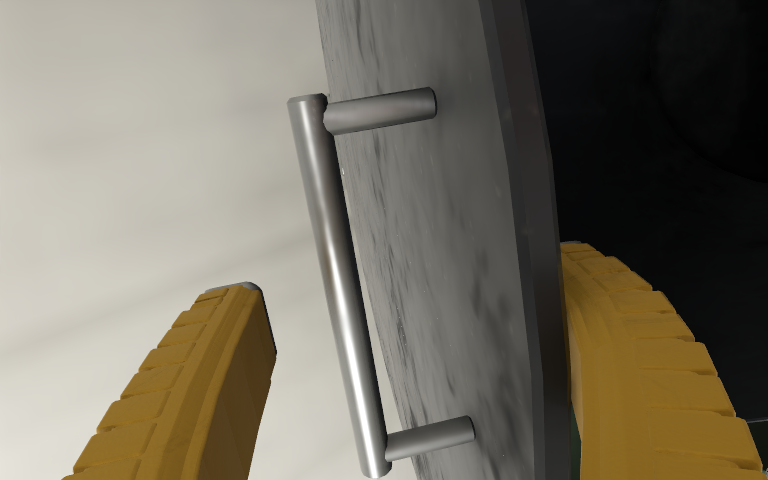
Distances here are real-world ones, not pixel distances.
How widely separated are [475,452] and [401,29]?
0.159m

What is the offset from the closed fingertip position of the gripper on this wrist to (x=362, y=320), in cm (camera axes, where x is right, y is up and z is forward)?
(-1.1, -0.5, 0.8)

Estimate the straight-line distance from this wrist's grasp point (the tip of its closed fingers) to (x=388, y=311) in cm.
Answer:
27.3

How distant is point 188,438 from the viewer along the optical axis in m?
0.098

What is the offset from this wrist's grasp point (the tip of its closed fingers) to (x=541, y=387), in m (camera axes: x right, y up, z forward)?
(0.033, -0.013, -0.044)

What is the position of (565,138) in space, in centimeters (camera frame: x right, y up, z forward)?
(32.4, 18.1, 95.4)

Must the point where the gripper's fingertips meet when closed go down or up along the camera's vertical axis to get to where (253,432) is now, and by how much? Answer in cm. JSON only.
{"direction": "down", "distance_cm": 2.7}

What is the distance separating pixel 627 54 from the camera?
1105mm

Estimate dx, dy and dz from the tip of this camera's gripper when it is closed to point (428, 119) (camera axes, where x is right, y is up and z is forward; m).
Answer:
(0.011, 0.061, 0.007)

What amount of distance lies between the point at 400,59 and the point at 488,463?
5.87 inches

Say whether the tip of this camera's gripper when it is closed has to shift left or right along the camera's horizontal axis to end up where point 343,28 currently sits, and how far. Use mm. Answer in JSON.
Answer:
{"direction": "left", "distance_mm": 31}

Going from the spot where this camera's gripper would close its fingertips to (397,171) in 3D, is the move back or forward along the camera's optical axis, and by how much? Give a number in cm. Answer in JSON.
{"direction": "forward", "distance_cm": 8.8}

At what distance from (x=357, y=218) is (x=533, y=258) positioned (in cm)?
46.8

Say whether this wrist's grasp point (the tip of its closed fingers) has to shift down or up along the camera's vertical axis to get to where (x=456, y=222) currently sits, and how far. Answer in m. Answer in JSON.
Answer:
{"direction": "up", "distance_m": 0.027}

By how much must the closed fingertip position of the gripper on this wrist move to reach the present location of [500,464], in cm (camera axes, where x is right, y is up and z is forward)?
(3.3, -5.0, 0.2)

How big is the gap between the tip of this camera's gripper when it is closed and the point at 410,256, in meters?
0.101

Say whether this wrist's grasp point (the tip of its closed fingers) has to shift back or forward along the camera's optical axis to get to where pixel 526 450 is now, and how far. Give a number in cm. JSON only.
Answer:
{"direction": "back", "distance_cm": 2.8}

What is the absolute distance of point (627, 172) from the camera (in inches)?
39.84

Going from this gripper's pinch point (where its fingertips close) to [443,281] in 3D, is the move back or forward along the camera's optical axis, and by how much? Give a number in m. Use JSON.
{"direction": "forward", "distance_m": 0.033}

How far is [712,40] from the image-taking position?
1.084 m
